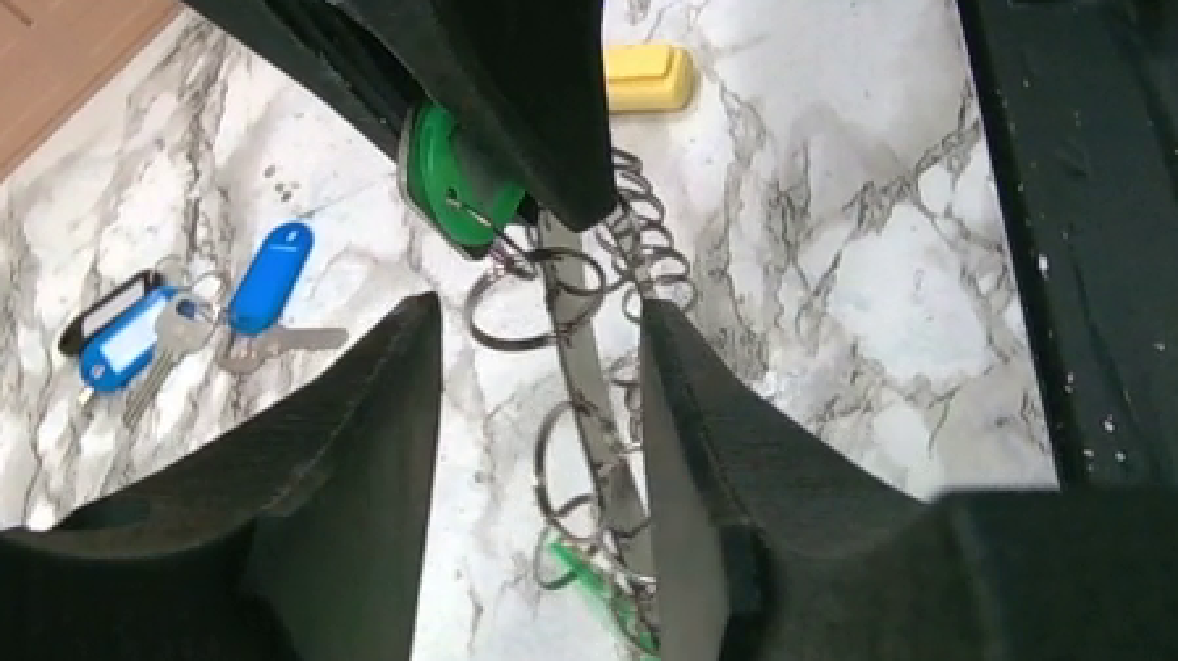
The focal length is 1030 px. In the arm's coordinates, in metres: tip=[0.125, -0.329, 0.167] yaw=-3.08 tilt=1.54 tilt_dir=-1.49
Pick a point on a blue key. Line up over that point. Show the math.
Blue key: at (271, 279)
Going straight down, the gripper lands at: (539, 323)
Offset right in the image: about -0.175 m
Offset up in the image: about 0.134 m
Image right, in the arm's axes = (cos(yaw), sin(yaw)) = (cos(-3.08), sin(-3.08)) = (-0.998, -0.062)
Image up, in the arm's axes = (-sin(yaw), cos(yaw)) = (0.062, -0.998)
Move = offset right * image right + offset up * image up = -0.175 * (-0.998, -0.062) + 0.134 * (0.062, -0.998) = (0.183, -0.123) m
Target = tip + move = (0.125, -0.329) + (0.183, -0.123) = (0.308, -0.452) m
Distance to move = sqrt(0.183^2 + (-0.123)^2) = 0.220 m
Already lined up (within 0.02 m)? 0.220 >= 0.02, so no
